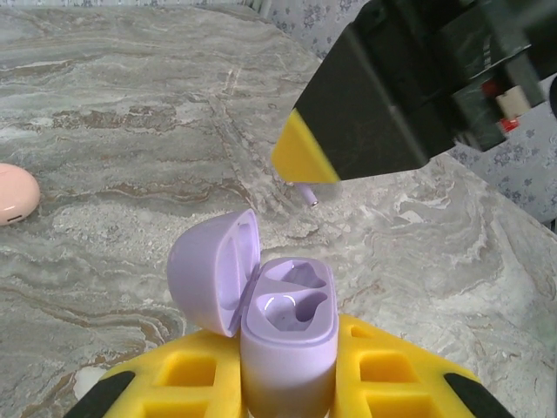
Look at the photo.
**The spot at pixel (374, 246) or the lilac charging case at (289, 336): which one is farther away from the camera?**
the spot at pixel (374, 246)

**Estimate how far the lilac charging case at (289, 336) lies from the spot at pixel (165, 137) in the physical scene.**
32.9 cm

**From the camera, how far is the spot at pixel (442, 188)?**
49.5 cm

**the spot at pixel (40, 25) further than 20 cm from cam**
yes

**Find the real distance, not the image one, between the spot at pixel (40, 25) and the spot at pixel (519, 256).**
66.1 cm

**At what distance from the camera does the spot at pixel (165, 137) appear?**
35.2 cm

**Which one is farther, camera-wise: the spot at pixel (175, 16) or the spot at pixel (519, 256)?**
the spot at pixel (175, 16)

